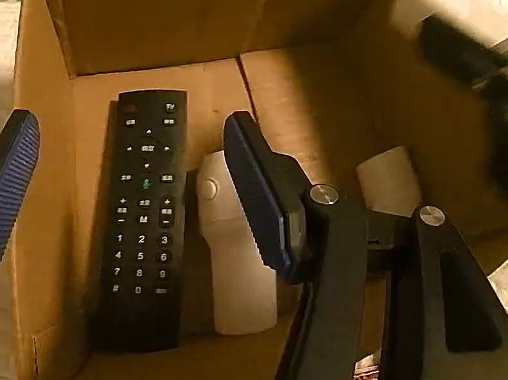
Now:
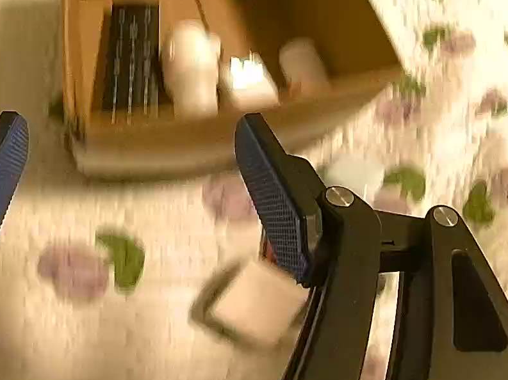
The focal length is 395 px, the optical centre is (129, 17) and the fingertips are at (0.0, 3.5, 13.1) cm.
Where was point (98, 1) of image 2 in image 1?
[99, 88]
